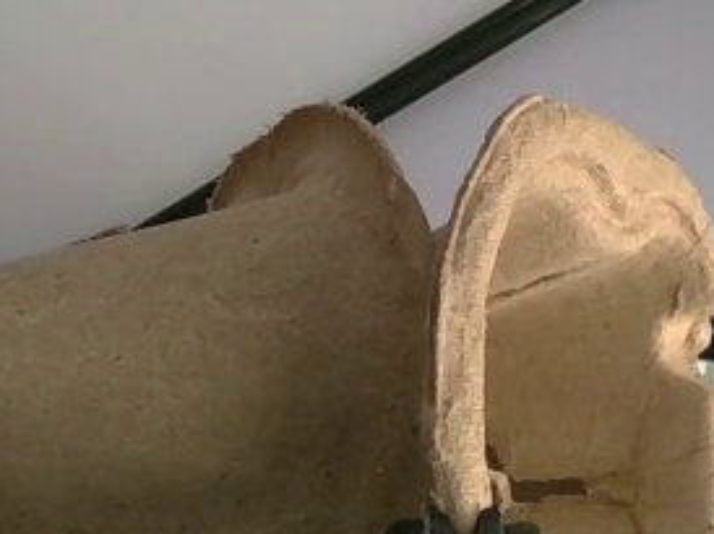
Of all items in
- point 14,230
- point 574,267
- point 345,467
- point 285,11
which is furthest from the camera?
point 14,230

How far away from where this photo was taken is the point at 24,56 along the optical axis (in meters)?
0.82

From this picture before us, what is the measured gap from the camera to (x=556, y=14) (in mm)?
1026

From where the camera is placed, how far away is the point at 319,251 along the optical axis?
0.13 m

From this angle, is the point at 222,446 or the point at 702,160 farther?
the point at 702,160

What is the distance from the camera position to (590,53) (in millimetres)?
1015

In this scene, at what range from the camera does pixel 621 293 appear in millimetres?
157

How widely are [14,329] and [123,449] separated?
0.069ft

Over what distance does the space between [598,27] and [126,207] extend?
0.51m

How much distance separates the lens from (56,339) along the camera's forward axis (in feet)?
0.42

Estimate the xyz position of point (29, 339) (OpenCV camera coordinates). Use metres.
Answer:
(-0.039, 0.009, 0.129)

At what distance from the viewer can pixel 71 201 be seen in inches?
39.22

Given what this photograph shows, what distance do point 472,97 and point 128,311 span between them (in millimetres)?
937

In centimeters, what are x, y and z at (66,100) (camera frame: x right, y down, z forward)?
(-24.1, -14.1, 88.0)

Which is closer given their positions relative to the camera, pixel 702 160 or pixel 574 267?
pixel 574 267

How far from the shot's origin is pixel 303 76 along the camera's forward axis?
0.99 m

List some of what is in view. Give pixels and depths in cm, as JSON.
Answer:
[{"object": "tray", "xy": [165, 441], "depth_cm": 12.4}]

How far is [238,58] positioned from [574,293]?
2.637 feet
